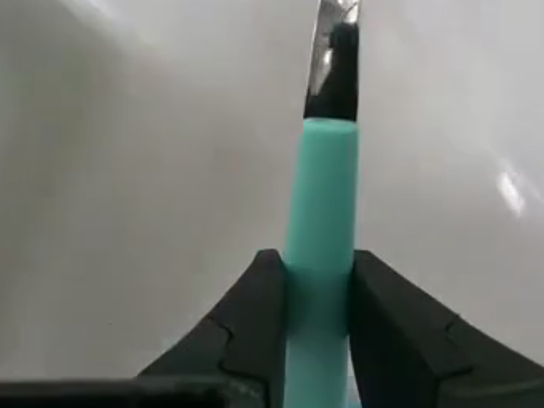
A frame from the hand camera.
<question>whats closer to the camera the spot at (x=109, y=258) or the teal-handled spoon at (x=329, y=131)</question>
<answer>The teal-handled spoon at (x=329, y=131).</answer>
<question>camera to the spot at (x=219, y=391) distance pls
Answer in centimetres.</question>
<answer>3.5 centimetres.</answer>
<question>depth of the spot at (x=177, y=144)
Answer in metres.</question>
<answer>0.217 metres.</answer>
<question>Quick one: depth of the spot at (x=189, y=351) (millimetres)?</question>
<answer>65 millimetres.</answer>
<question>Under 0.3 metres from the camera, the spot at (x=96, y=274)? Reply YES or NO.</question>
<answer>YES.</answer>
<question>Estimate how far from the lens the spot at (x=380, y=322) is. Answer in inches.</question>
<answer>3.1 inches.</answer>
